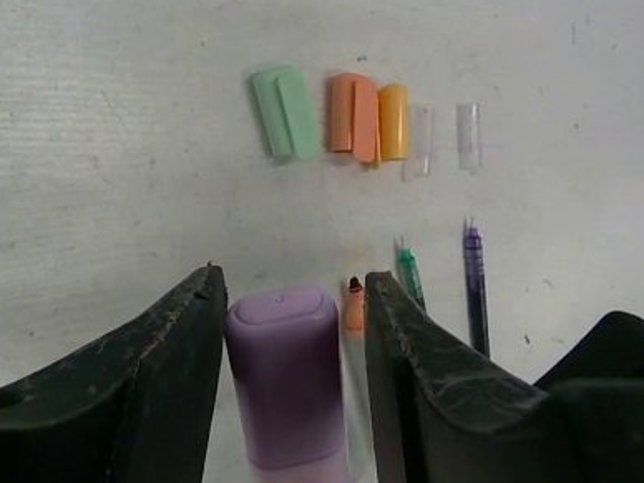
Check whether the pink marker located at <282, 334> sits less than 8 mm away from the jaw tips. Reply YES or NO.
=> NO
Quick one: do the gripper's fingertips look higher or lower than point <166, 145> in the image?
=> lower
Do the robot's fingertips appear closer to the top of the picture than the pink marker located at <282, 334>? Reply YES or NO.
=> YES
